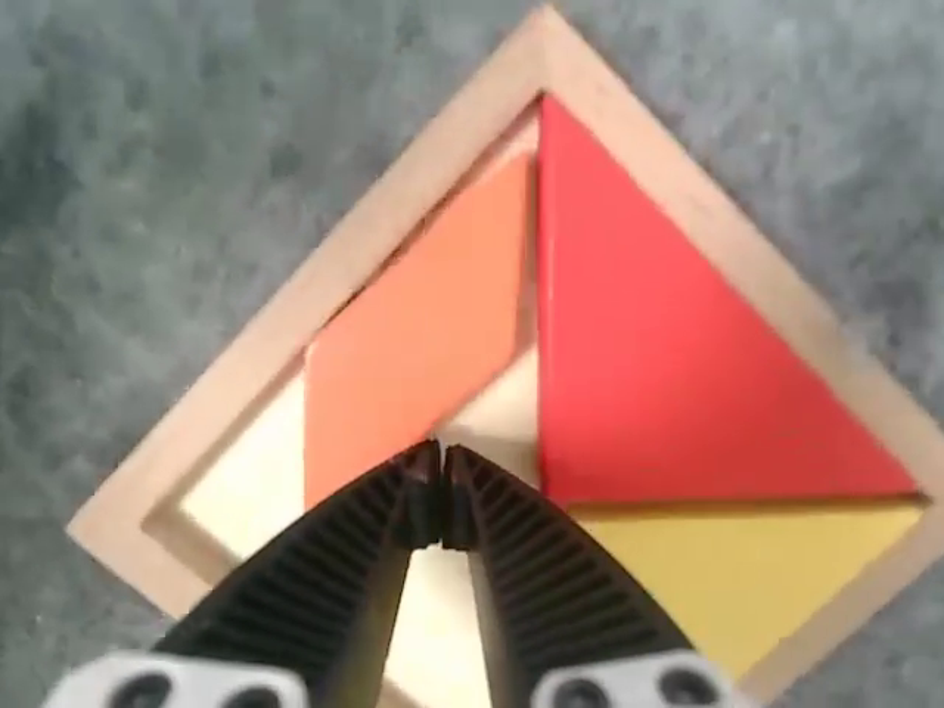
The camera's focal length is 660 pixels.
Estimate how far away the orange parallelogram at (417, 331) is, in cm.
12.1
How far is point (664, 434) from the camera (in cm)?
11.9
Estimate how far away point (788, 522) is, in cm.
12.6
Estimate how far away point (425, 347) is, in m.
0.121
